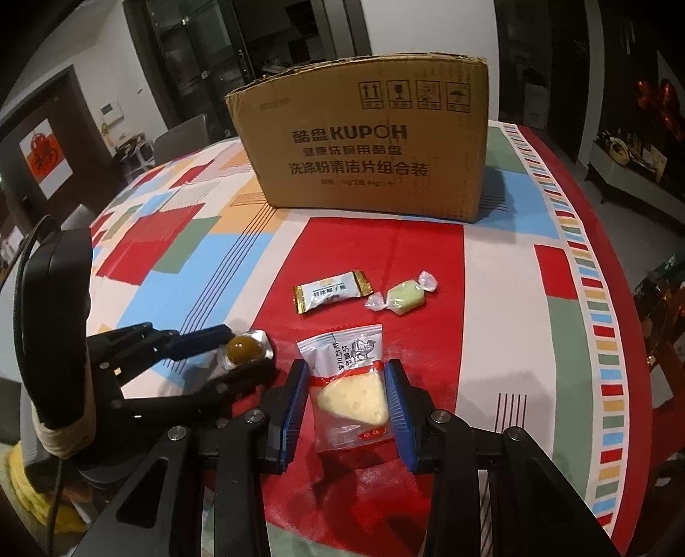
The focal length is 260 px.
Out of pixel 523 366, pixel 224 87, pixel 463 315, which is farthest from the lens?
pixel 224 87

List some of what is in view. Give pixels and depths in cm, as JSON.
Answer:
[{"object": "cheese-shaped snack", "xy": [351, 396], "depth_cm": 11.3}]

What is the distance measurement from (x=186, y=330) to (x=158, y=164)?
1012 mm

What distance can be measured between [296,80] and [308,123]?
4.2 cm

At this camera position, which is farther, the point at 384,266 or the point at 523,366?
the point at 384,266

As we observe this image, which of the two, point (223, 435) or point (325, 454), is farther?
point (325, 454)

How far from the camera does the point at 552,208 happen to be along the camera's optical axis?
221 mm

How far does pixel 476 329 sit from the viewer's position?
0.16 meters

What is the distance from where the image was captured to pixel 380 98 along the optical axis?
155mm

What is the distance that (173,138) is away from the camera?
0.71 m

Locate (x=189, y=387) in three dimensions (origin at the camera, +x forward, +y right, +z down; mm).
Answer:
(177, -127, 74)

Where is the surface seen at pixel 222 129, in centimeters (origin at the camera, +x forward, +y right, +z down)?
(146.4, -88.8, -118.7)

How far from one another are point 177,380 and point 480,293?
254 millimetres

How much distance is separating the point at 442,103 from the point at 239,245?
0.24m

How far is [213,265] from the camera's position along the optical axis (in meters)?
0.26

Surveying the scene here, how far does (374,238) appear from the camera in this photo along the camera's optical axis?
23.5 cm

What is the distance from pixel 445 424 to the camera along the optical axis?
0.237 ft

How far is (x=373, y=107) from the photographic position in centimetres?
16.3
